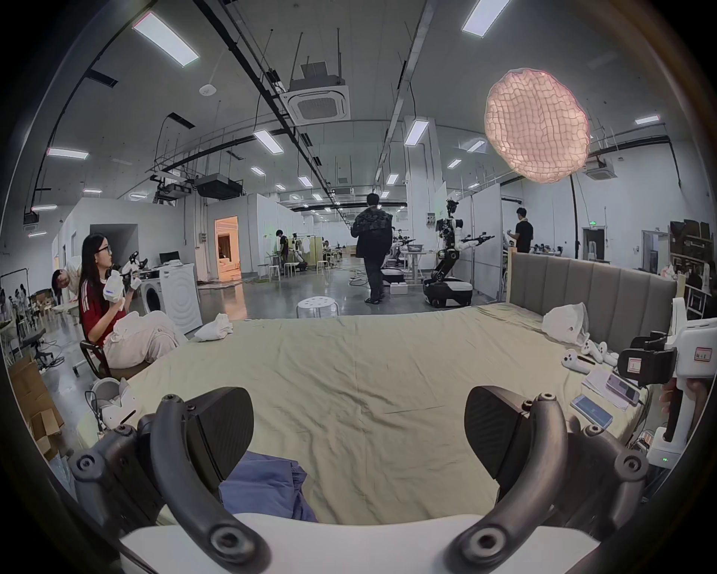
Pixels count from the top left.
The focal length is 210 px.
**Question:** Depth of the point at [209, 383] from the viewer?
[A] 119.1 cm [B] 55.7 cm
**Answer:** B

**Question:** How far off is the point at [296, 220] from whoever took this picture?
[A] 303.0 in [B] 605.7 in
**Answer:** A

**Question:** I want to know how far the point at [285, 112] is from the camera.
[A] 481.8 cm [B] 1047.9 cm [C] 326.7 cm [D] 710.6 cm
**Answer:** C

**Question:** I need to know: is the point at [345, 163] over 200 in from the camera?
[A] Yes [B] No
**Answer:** A

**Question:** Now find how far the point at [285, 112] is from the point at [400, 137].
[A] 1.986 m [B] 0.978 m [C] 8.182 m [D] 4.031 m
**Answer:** D

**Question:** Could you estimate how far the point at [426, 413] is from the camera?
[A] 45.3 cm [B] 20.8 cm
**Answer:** A

